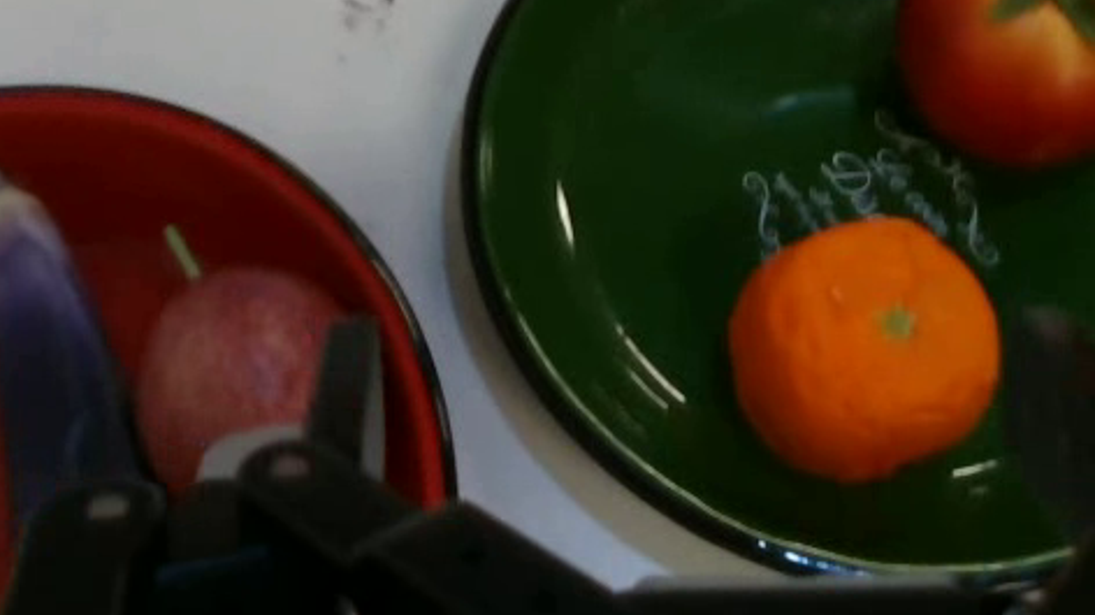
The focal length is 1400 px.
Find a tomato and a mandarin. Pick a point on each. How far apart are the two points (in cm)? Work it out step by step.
Tomato: pixel (1033, 31), depth: about 36.0 cm
Mandarin: pixel (861, 330), depth: about 33.4 cm
Offset across the image: about 8.9 cm
Depth offset = 36.0 - 33.4 = 2.6 cm
Distance = sqrt(offset across the image^2 + depth offset^2) = sqrt(8.9^2 + 2.6^2) = 9.3 cm
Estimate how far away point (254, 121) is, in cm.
43.1
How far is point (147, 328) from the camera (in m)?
0.389
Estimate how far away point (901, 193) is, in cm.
40.2
